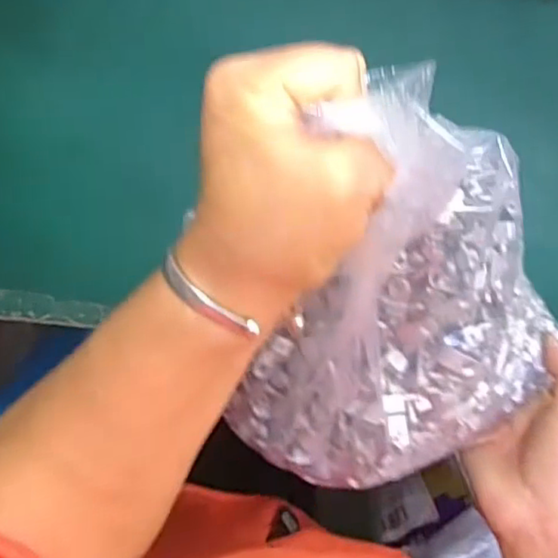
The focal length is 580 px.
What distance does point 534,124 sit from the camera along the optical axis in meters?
0.486

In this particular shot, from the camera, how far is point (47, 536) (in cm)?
23.0

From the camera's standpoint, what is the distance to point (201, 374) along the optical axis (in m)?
0.223

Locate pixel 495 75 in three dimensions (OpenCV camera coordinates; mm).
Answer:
(205, -192, 499)

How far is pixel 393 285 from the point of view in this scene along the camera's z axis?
0.302 metres

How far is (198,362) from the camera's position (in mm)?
213

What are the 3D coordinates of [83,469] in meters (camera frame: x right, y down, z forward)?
(-0.064, 0.059, 0.226)

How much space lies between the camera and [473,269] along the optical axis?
0.301 metres

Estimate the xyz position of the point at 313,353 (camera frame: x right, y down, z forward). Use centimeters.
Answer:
(2.0, 3.3, 31.4)

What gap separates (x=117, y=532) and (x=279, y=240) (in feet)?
0.435

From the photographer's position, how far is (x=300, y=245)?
0.181 meters

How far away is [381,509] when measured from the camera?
827mm

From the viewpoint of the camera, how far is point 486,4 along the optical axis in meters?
0.483
